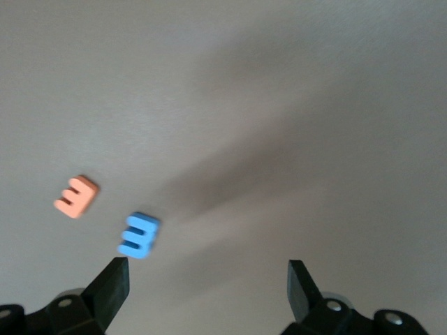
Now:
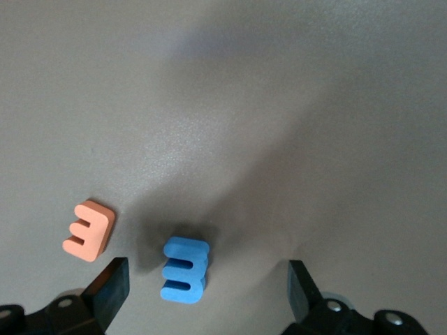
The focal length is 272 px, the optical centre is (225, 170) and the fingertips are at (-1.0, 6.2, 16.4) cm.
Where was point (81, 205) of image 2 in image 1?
[75, 178]
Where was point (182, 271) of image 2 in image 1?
[137, 236]
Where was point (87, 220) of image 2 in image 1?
[77, 190]
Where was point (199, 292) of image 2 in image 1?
[145, 251]
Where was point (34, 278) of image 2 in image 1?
[24, 221]
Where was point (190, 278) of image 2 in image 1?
[141, 241]
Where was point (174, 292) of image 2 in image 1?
[128, 249]
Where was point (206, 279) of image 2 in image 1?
[152, 244]
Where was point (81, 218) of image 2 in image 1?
[73, 187]
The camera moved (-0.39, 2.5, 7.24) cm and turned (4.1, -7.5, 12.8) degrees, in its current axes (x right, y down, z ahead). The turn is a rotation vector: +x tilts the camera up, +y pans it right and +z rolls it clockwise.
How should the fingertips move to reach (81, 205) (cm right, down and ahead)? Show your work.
Match in image 1: (75, 178)
Lens distortion: small
Without the rotation = (75, 178) rotated by (-4.1, 7.5, -12.8) degrees = (124, 224)
Parallax in x = 124 - 81 = 43 px
Pixels from centre = 124 - 225 = -101 px
Depth = (focal length × move right - pixels from centre × move ahead) / parallax = (272 × (-0.39) - (-101) × 7.24) / 43 = (-106.08 - (-731.24)) / 43 = 625.16 / 43 = 14.5 cm
Right of the camera = (x - centre x) × depth / focal length = (81 - 225) × 14.5 / 272 = -7.7 cm
Down from the camera = (y - centre y) × depth / focal length = (205 - 170) × 14.5 / 272 = 1.9 cm
From the fingertips = (right, down, depth) - fingertips = (-7.7, 1.9, 14.5) - (-1.0, 6.2, 16.4) = (-6.7, -4.3, -1.9) cm
Is that point where the fingertips would close? no
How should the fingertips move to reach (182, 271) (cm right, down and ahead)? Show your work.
Match in image 1: (137, 236)
Lens distortion: small, but the shift is too small to rely on once the turn is undone
Depth ≈ 14.9 cm
Right of the camera = (x - centre x) × depth / focal length = (182 - 225) × 14.9 / 272 = -2.4 cm
Down from the camera = (y - centre y) × depth / focal length = (271 - 170) × 14.9 / 272 = 5.5 cm
From the fingertips = (right, down, depth) - fingertips = (-2.4, 5.5, 14.9) - (-1.0, 6.2, 16.4) = (-1.4, -0.7, -1.5) cm
Is that point where the fingertips would close? yes
